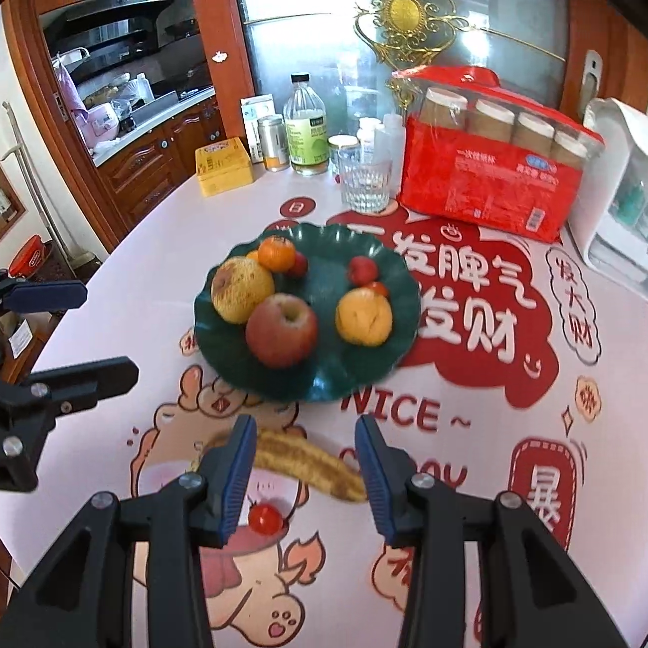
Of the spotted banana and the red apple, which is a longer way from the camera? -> the red apple
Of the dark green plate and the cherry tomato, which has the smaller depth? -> the cherry tomato
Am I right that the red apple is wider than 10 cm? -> nope
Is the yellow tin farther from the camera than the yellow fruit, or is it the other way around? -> the yellow tin
